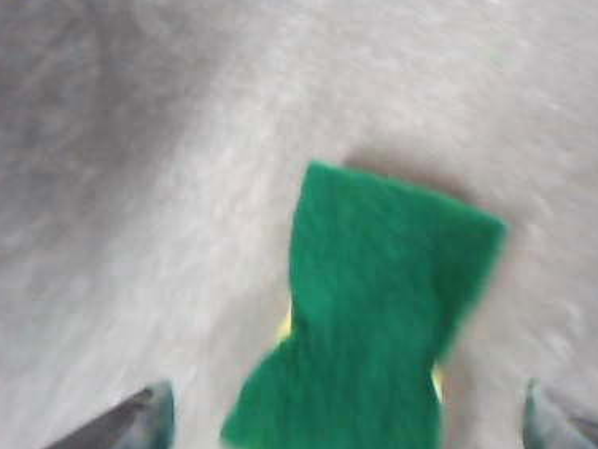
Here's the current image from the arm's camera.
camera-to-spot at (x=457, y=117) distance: 0.259 m
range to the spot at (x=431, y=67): 0.264 m
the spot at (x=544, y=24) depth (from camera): 0.263 m
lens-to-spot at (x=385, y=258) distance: 0.221 m
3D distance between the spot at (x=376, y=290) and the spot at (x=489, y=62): 0.102 m
